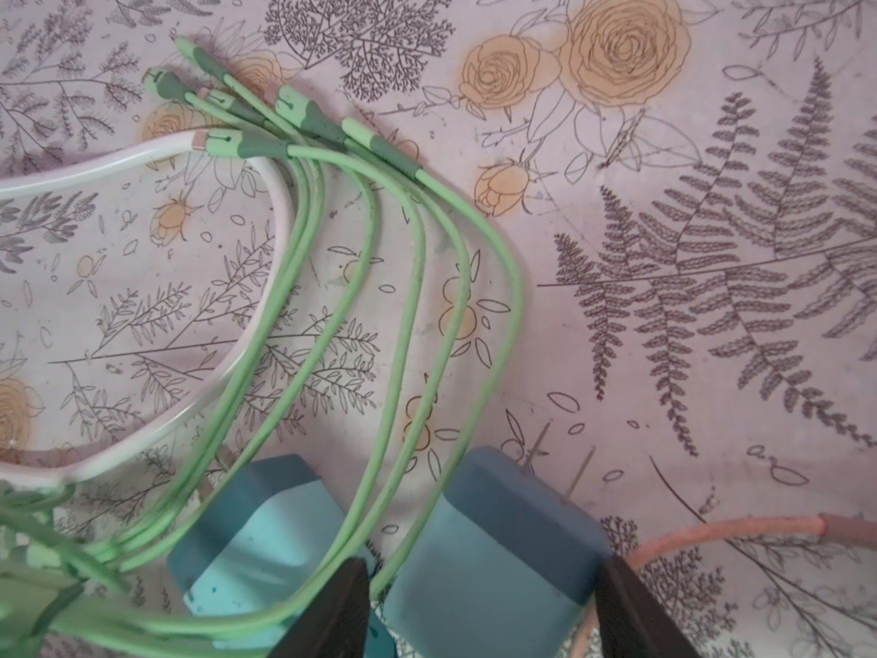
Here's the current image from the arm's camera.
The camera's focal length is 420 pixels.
**Question:** What's the fingertip-to-target distance if the target is the teal-blue plug at pixel (492, 594)? [cm] Leave out the unit.
**Answer:** 0.5

